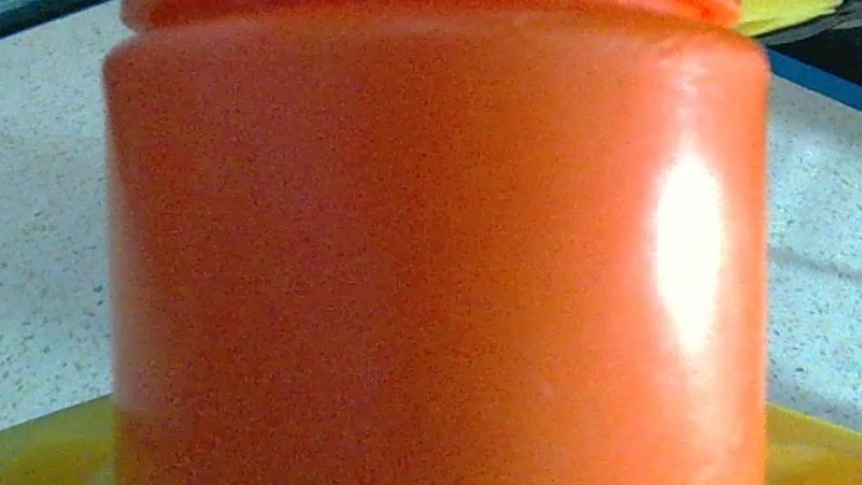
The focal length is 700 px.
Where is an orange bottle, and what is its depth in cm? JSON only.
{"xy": [437, 92], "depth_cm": 4.3}
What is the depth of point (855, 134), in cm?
52.8
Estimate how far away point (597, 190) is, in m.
0.045
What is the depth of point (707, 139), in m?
0.048
